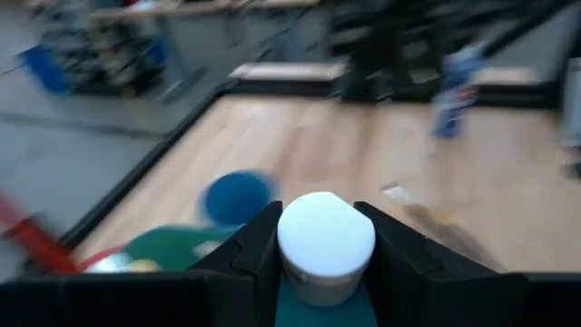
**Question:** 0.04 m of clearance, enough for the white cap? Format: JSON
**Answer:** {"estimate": true}

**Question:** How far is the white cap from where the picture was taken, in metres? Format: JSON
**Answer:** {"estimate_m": 0.079}

